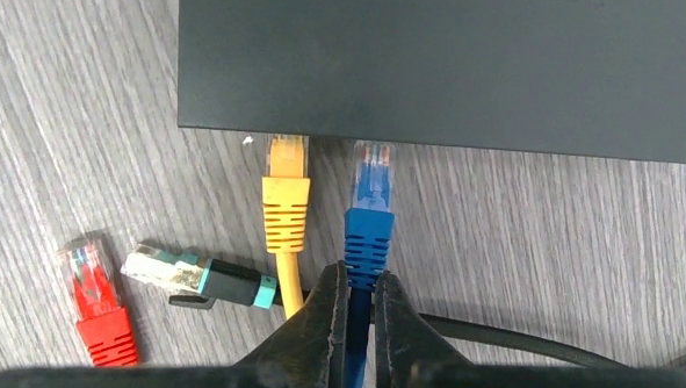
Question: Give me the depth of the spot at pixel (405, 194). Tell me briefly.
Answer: Close to 16.8 cm.

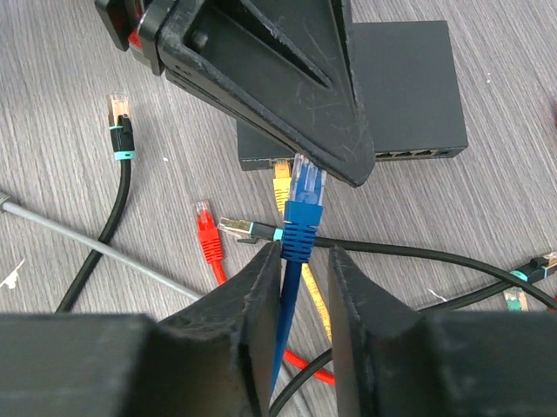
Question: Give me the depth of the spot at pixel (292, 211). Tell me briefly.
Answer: Close to 14.0 cm.

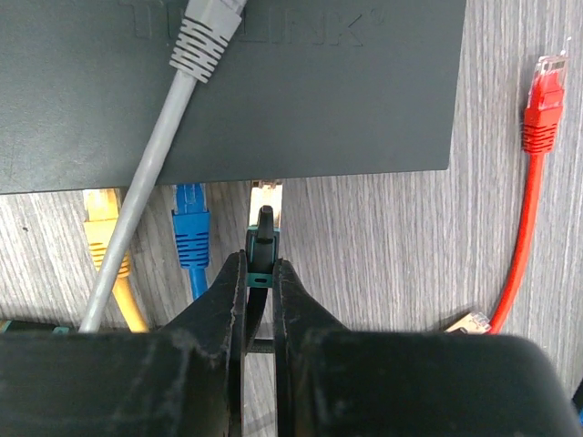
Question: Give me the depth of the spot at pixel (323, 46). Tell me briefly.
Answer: Close to 12.8 cm.

